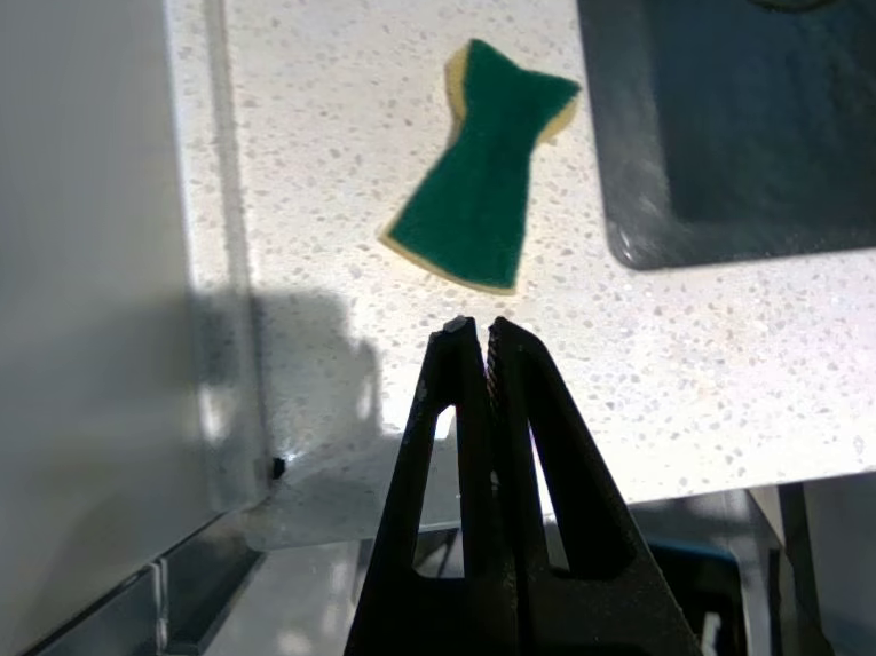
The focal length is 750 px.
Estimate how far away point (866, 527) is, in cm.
100.0
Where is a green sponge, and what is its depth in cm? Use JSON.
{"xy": [457, 231], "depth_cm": 30.7}
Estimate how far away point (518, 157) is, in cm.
31.2
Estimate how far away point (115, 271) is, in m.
0.191
